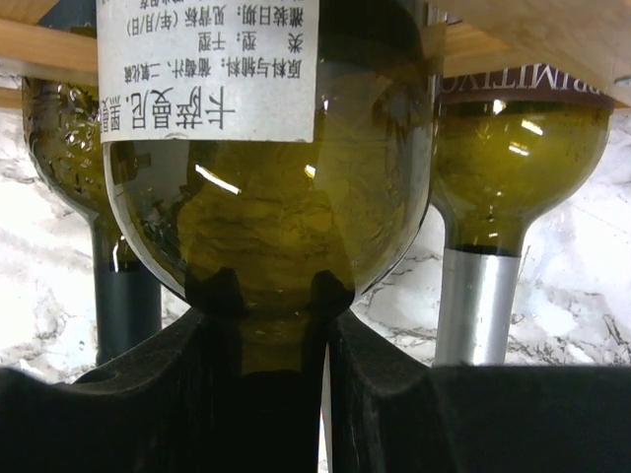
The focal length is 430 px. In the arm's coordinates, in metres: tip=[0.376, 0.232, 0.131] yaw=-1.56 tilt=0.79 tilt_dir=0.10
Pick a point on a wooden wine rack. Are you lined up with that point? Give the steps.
Wooden wine rack: at (609, 39)
Spot straight below the gripper: (276, 293)
Gap right in the picture ~ 0.065 m
Gap up in the picture ~ 0.057 m
Picture right, in the arm's axes = (cos(yaw), sin(yaw)) = (cos(-1.56), sin(-1.56)) = (0.011, -1.000)
Picture up, in the arm's axes = (-sin(yaw), cos(yaw)) = (1.000, 0.011)
Move = gap right * picture right + gap up * picture up = 0.065 * (0.011, -1.000) + 0.057 * (1.000, 0.011) = (0.058, -0.064) m
Goal = tip + move = (0.376, 0.232) + (0.058, -0.064) = (0.434, 0.168) m
Length of the move = sqrt(0.058**2 + (-0.064)**2) = 0.086 m
Lined up (within 0.02 m)? 0.086 >= 0.02, so no
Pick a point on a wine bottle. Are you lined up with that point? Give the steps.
Wine bottle: at (523, 132)
Spot straight below the gripper: (276, 293)
Gap right in the picture ~ 0.083 m
Gap up in the picture ~ 0.054 m
Picture right, in the arm's axes = (cos(yaw), sin(yaw)) = (cos(-1.56), sin(-1.56)) = (0.011, -1.000)
Picture up, in the arm's axes = (-sin(yaw), cos(yaw)) = (1.000, 0.011)
Move = gap right * picture right + gap up * picture up = 0.083 * (0.011, -1.000) + 0.054 * (1.000, 0.011) = (0.055, -0.082) m
Goal = tip + move = (0.376, 0.232) + (0.055, -0.082) = (0.431, 0.150) m
Length of the move = sqrt(0.055**2 + (-0.082)**2) = 0.099 m
Lined up (within 0.02 m)? 0.099 >= 0.02, so no
